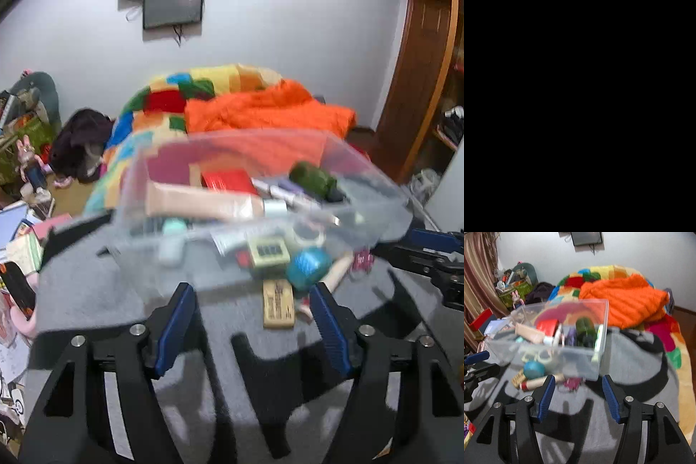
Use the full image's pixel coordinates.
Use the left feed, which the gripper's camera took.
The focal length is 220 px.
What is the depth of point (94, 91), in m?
1.053
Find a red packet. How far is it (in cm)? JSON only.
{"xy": [231, 180], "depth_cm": 25.0}
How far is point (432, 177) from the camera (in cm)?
118.0
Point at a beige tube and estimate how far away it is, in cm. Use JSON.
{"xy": [202, 204], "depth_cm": 21.4}
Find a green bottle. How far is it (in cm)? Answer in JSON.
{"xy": [313, 178], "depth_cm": 25.4}
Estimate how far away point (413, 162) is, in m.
1.145
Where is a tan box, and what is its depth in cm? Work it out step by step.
Pixel: (278, 303)
Opposite edges: (262, 304), (294, 303)
Span in the image = √((294 − 262)² + (304 − 303)²) = 32 px
True span ≈ 2.5 cm
Distance = focal length × true span / span in the image = 220 × 2.5 / 32 = 17.2 cm
